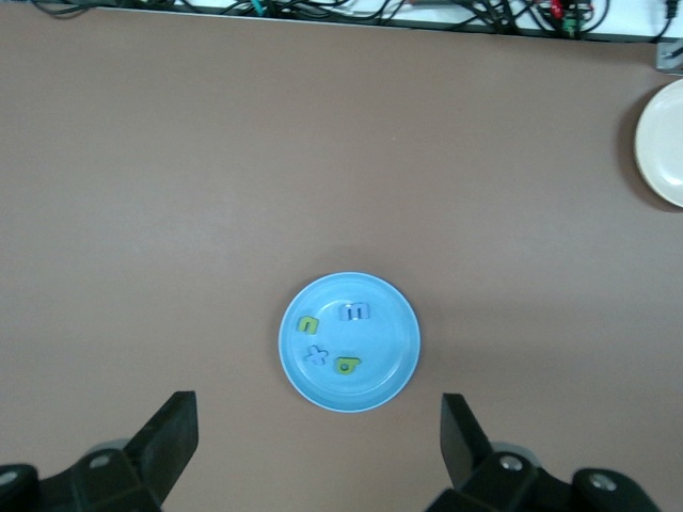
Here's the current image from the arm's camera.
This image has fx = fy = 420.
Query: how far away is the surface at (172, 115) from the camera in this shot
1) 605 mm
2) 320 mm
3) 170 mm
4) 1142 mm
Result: 1) 605 mm
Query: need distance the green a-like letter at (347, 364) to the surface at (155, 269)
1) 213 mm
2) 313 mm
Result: 2) 313 mm
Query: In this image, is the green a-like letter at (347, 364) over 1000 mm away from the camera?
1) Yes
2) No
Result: 2) No
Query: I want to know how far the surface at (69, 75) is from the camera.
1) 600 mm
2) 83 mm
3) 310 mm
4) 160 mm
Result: 1) 600 mm
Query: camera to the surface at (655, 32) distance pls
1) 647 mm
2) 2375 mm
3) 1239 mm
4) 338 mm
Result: 1) 647 mm
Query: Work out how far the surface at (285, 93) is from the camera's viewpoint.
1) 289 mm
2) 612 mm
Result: 2) 612 mm
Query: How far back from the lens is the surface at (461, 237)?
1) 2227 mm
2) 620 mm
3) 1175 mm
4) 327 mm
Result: 2) 620 mm
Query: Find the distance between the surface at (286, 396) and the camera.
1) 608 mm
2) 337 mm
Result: 1) 608 mm
